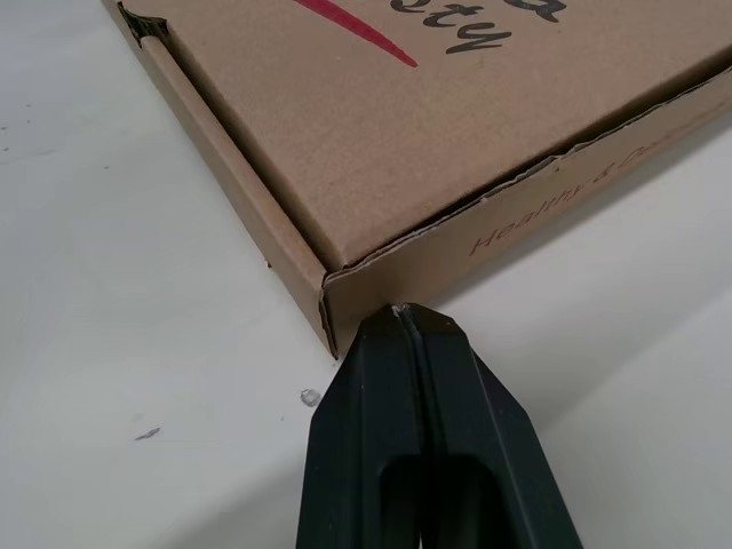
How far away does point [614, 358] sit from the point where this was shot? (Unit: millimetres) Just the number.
107

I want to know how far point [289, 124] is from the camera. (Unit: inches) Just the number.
3.7

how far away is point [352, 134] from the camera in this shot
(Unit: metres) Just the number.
0.092

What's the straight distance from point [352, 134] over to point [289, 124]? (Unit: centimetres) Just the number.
1.3

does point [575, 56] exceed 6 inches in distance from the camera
no

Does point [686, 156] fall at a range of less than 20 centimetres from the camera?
yes

